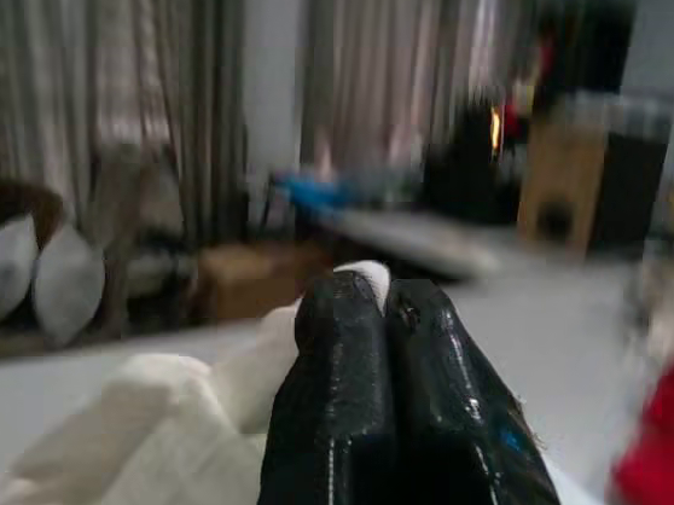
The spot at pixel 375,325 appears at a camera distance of 8 cm.
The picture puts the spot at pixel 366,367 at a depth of 7 cm.
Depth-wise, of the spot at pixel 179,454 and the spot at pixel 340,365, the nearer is the spot at pixel 340,365.
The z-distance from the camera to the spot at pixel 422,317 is 8 cm.
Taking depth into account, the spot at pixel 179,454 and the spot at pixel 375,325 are 7 cm apart.
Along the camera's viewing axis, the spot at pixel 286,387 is 7 cm out.
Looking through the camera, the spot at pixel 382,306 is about 8 cm away.
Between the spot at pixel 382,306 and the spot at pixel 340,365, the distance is 2 cm.
